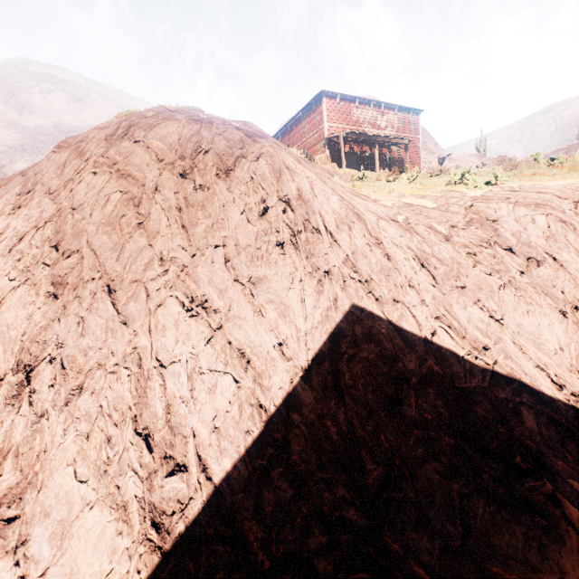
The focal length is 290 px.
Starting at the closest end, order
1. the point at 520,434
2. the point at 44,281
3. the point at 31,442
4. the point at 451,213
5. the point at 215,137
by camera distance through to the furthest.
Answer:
the point at 31,442, the point at 520,434, the point at 44,281, the point at 215,137, the point at 451,213

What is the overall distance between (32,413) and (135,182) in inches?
166

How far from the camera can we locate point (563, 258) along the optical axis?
553cm

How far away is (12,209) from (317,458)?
8.35m

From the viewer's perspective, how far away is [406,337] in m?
4.61

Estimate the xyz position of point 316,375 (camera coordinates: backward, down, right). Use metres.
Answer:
(-4.17, 1.24, 0.38)

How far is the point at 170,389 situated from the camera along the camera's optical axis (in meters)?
3.84

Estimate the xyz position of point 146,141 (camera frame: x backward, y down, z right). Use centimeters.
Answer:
(-621, -317, -308)

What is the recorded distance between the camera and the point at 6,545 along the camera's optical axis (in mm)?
2994

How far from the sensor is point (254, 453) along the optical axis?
11.8ft

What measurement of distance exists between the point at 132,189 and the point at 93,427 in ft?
13.8

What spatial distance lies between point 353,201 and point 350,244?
5.22ft

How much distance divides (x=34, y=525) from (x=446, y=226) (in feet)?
25.6

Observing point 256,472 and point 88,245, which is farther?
point 88,245

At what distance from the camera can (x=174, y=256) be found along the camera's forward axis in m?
4.84

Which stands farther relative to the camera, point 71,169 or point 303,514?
point 71,169

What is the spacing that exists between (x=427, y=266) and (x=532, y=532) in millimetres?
3798

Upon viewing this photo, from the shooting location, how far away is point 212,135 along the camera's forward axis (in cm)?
608

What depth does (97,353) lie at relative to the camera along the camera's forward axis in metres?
4.09

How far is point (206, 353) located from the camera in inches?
163

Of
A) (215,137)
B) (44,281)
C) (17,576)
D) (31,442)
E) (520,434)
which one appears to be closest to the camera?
(17,576)

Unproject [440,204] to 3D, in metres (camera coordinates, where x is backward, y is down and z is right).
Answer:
(-6.82, -1.99, 3.55)

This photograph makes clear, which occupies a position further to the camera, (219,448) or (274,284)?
(274,284)
